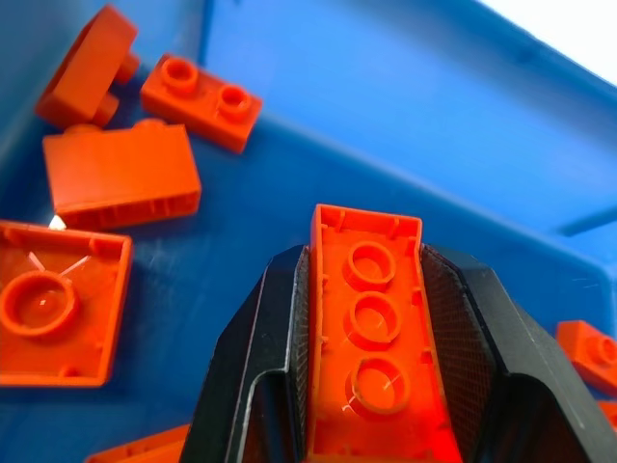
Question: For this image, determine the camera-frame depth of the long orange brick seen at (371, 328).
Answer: Somewhere near 8.3 cm.

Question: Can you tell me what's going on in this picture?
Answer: A black two-fingered gripper is holding an orange-red toy brick over a blue bin with more bricks of the same colour scattered in it.

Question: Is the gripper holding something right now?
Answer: Yes, it is.

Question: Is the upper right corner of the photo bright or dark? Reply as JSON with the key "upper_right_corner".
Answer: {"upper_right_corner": "bright"}

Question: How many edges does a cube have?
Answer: Twelve edges

